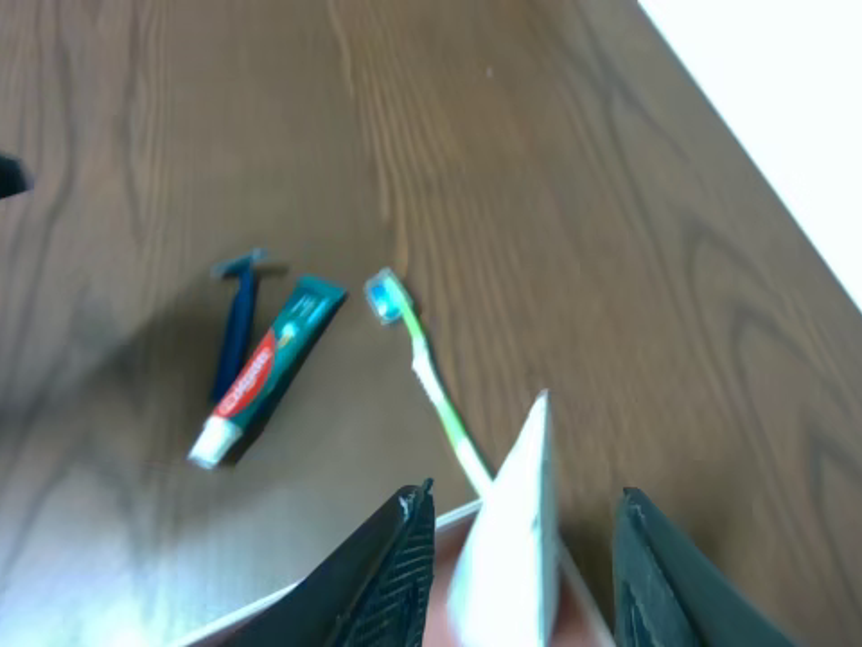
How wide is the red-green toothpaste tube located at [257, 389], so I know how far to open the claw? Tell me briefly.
Approximately 31 millimeters.
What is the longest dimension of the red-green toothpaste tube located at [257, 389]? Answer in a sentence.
It comes to about 147 millimeters.
